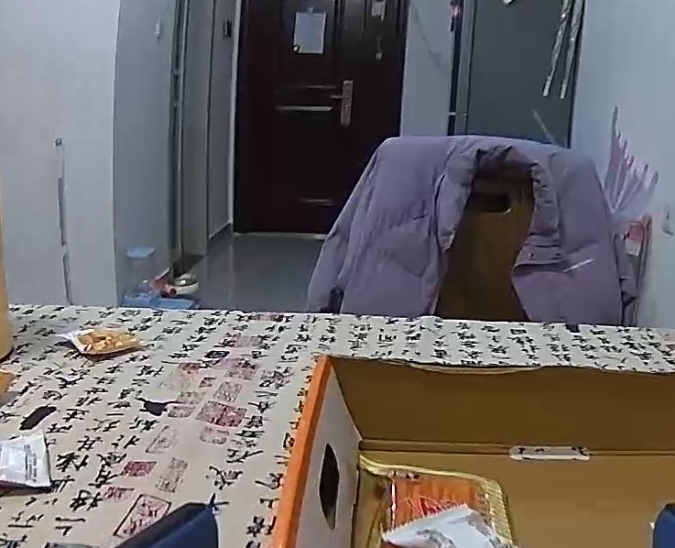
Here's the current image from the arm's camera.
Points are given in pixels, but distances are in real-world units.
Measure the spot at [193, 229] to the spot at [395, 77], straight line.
1.79 m
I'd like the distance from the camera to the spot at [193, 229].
4.10 m
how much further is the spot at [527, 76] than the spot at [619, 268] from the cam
1.72 m
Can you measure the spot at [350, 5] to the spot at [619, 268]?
3.85 m
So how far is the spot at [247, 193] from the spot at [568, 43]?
2.64 m
